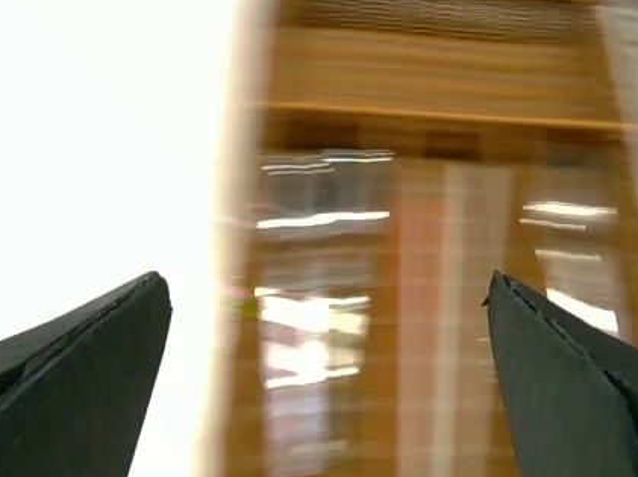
Please report the distance between the lens and the surface at (276, 341).
A) 130.0 cm B) 40.3 cm C) 72.3 cm
B
camera to the surface at (38, 99) distance pls
A) 7.3 cm B) 13.6 cm C) 47.2 cm D) 25.3 cm
C
What's the depth to the surface at (64, 84)?
A) 25.8 cm B) 87.8 cm C) 14.0 cm D) 47.6 cm
D
